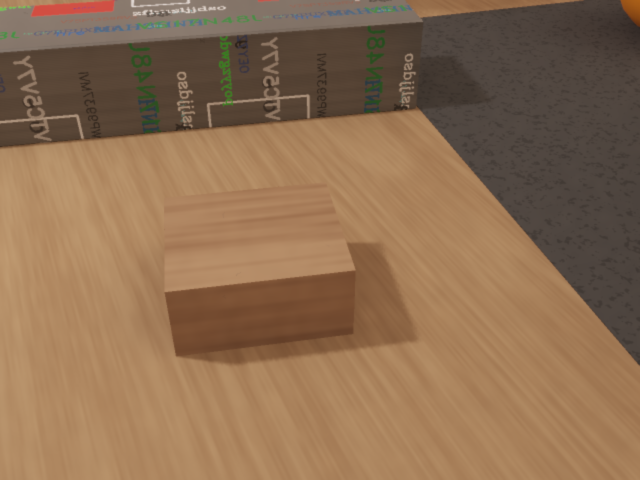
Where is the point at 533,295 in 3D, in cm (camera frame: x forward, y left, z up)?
(20.1, -6.0, -1.6)

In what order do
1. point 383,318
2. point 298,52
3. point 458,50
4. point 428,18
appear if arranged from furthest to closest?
point 428,18, point 458,50, point 298,52, point 383,318

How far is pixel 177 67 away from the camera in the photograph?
0.857 ft

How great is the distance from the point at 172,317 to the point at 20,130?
131mm

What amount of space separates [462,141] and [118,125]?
0.130 meters

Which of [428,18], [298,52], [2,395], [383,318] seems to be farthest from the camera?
[428,18]

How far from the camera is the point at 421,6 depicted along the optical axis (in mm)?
389

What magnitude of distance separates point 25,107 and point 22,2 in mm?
170

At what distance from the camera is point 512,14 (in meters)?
0.378

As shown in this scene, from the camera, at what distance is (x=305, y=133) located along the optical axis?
0.276m

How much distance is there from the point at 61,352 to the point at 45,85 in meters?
0.116

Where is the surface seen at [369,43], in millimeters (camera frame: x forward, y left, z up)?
(270, -19, 74)

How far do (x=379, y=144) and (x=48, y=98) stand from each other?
0.401ft

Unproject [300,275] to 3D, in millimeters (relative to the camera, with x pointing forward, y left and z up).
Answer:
(174, 5, -9)

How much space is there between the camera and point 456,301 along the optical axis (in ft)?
0.653

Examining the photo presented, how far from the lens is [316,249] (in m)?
0.182

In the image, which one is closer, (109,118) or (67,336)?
(67,336)

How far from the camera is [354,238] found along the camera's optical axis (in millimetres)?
222

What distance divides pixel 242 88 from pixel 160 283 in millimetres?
97

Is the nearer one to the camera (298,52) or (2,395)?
(2,395)

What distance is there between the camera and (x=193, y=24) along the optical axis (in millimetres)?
265

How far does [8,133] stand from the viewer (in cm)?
26.4
